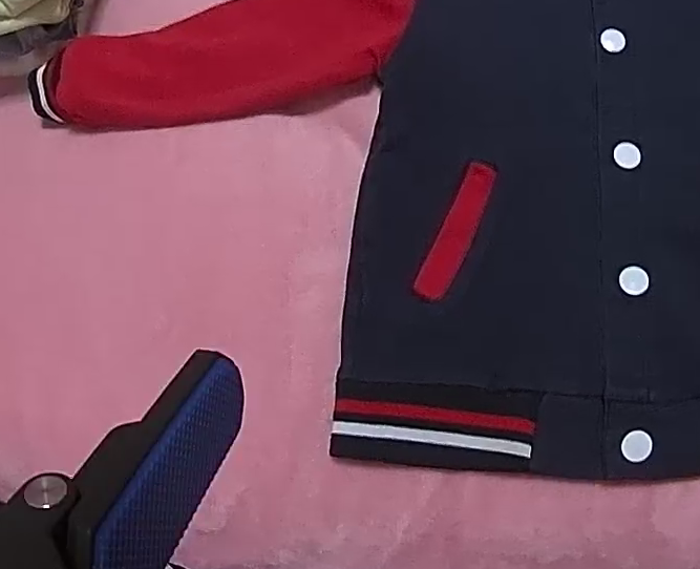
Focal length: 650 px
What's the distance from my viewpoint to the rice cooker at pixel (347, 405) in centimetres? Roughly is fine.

not visible

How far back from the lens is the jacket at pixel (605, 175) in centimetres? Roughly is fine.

42 cm

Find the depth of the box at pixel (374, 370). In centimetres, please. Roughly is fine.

no box in this image

